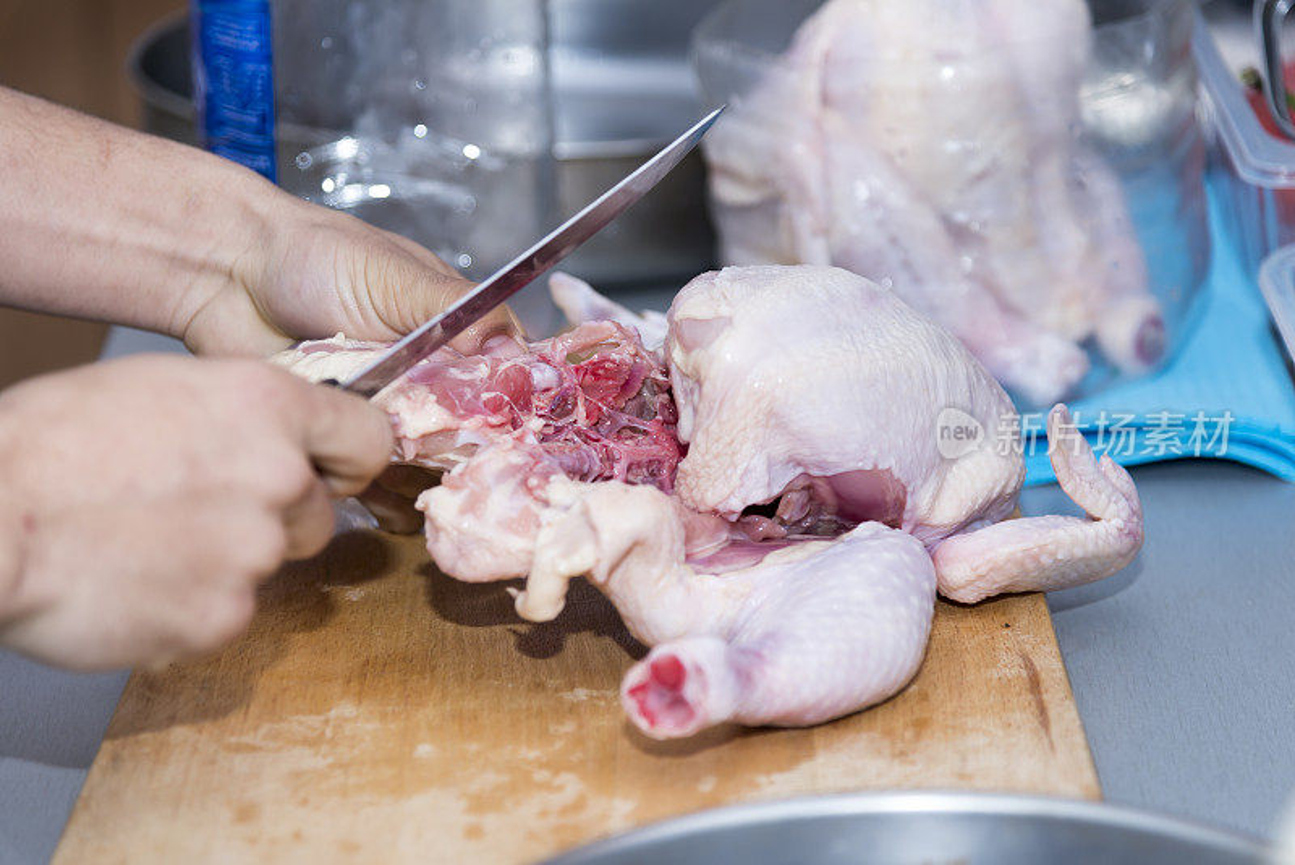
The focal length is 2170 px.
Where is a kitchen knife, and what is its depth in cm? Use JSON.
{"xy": [522, 268], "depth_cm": 81.4}
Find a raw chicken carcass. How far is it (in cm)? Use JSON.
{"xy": [751, 488], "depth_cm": 82.7}
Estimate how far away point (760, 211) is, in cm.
107.6
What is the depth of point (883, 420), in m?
0.822
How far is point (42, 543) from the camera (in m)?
0.689
